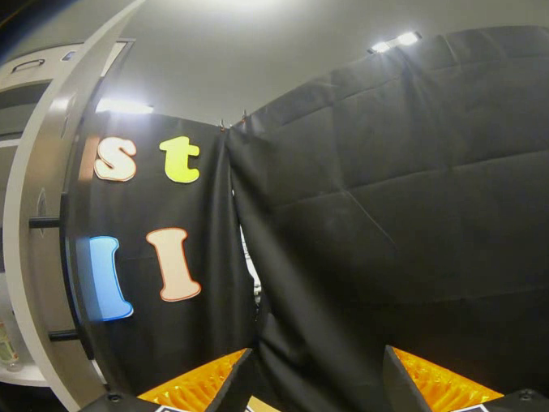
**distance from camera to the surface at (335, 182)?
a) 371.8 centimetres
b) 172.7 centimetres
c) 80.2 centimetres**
c)

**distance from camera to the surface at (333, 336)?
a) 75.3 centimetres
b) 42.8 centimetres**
a)

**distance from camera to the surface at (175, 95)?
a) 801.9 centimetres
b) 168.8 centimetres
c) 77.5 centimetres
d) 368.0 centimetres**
b)

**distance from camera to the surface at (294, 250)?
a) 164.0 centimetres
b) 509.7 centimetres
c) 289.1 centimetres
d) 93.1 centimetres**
d)

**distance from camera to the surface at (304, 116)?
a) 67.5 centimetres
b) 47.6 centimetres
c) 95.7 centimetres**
c)

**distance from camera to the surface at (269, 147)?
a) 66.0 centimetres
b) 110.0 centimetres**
b)

